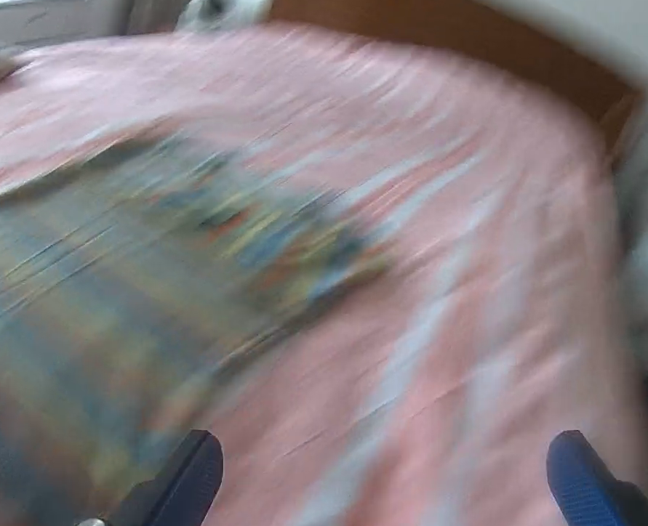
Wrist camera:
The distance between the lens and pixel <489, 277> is 589 millimetres.
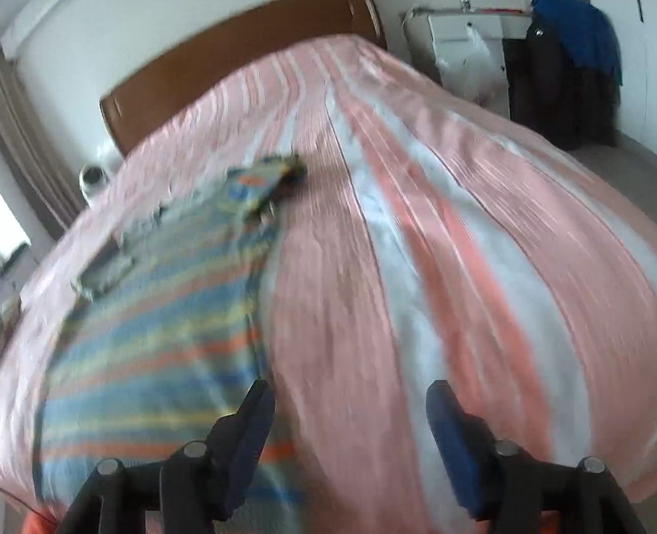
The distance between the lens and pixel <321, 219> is 332 millimetres.
